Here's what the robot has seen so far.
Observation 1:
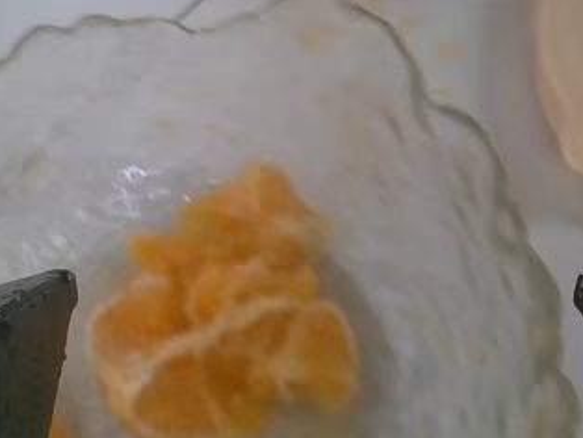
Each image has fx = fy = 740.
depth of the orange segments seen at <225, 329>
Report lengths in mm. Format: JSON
{"value_mm": 191}

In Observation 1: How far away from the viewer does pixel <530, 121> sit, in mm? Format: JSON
{"value_mm": 247}

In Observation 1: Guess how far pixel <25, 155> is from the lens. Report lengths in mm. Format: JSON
{"value_mm": 227}

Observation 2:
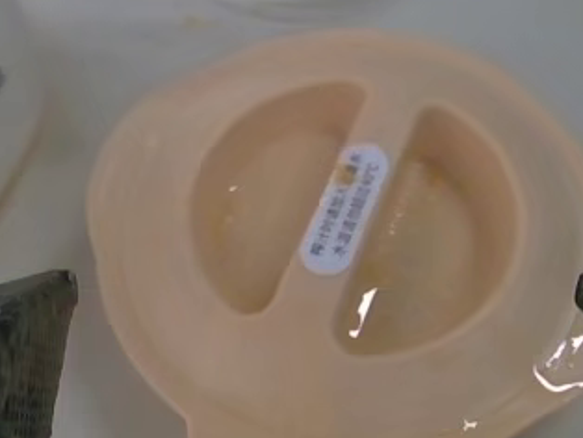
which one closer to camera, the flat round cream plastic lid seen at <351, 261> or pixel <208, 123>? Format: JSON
{"value": "flat round cream plastic lid seen at <351, 261>"}

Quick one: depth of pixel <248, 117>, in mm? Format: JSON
{"value_mm": 201}

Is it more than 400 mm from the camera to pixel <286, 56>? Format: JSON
{"value": false}

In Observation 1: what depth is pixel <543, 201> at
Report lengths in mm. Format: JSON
{"value_mm": 232}

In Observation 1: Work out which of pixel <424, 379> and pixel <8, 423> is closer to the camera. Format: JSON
{"value": "pixel <8, 423>"}

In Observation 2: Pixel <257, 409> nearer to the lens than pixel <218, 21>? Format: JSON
{"value": true}

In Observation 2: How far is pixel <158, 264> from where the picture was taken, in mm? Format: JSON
{"value_mm": 175}

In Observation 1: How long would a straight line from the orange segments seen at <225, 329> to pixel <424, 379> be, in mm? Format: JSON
{"value_mm": 59}

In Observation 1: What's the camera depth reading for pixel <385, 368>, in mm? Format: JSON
{"value_mm": 209}

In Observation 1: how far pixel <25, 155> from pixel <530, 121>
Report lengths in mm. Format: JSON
{"value_mm": 165}

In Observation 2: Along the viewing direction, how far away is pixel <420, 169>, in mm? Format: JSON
{"value_mm": 201}

